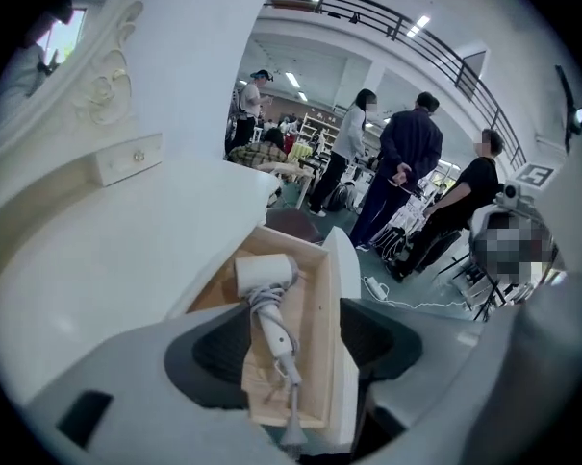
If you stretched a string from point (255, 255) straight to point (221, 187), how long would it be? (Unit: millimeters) 176 mm
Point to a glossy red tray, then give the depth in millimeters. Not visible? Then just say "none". none
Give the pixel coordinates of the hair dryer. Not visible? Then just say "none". (265, 279)
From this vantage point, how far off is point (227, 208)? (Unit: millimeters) 238 mm
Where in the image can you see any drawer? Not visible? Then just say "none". (319, 315)
